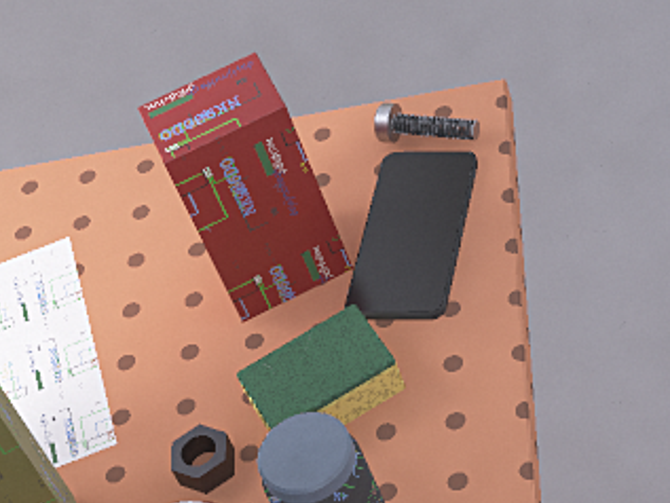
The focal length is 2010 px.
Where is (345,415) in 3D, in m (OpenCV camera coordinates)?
(0.007, 0.111, 1.370)

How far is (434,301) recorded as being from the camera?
1416 millimetres

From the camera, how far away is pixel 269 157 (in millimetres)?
1362

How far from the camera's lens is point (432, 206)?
4.834 feet

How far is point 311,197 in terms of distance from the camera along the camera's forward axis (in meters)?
1.40

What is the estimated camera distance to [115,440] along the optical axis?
1.42 metres

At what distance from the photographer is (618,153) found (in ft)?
8.29

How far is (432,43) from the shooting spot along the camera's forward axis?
2.75m

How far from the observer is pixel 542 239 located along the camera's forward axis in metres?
2.47

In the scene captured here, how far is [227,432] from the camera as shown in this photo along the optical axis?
4.601ft
